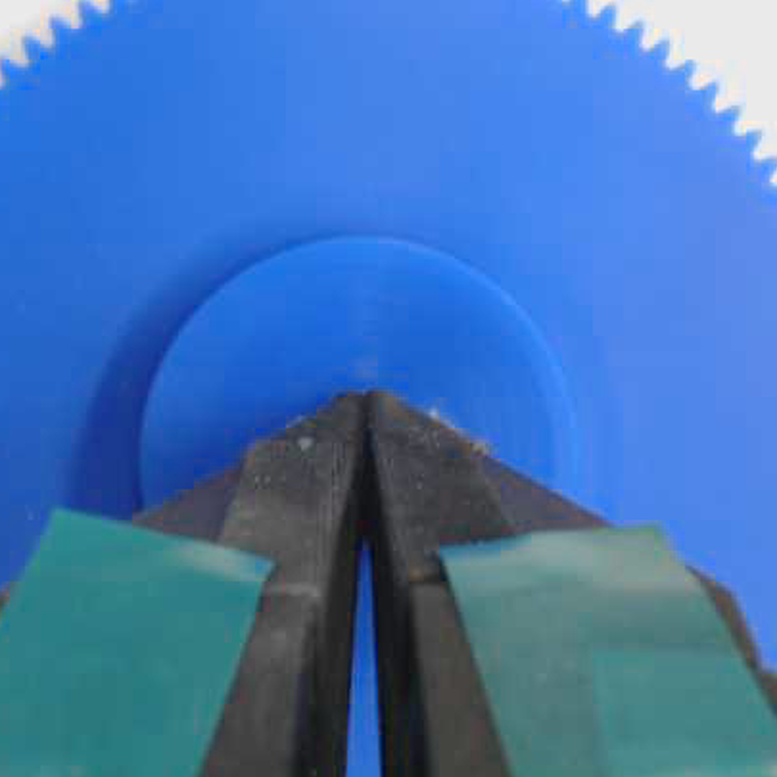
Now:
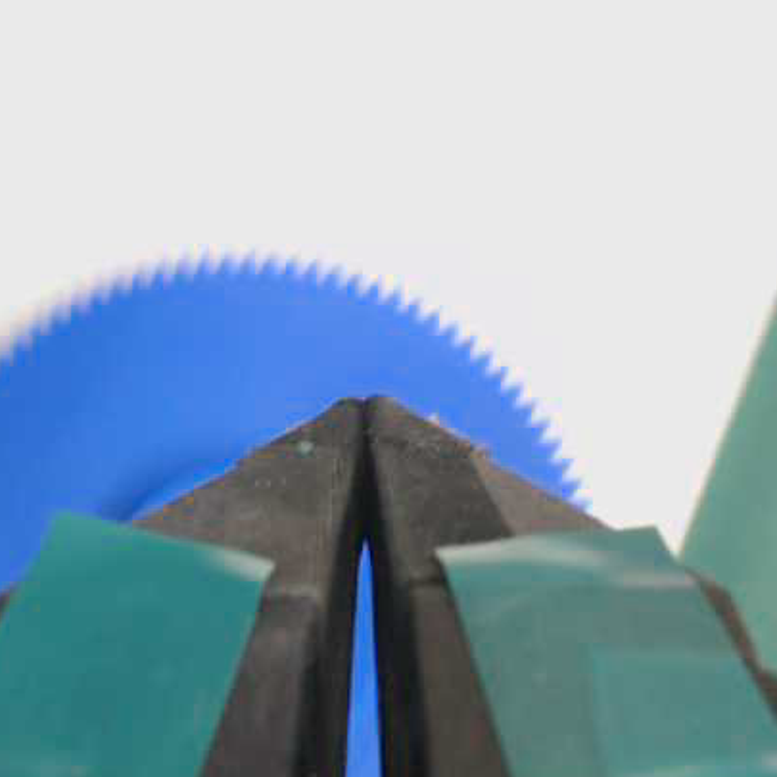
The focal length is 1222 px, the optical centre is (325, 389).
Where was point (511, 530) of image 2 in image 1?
on the gripper
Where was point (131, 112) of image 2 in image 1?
out of view
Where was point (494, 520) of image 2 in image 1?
on the gripper
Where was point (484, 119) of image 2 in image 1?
out of view
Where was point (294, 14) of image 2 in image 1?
out of view
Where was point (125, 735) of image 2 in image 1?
on the gripper
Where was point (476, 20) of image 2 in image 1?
out of view
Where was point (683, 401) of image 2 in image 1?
out of view
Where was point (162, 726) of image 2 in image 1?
on the gripper
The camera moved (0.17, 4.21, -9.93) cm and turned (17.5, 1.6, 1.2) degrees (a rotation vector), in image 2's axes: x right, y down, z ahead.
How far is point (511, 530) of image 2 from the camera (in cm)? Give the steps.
Match in image 1: it moves with the camera, so can't triangulate
Estimated depth ≈ 9.8 cm
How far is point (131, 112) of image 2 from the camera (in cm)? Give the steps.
Match in image 1: out of view, so can't triangulate
Estimated depth ≈ 25.8 cm
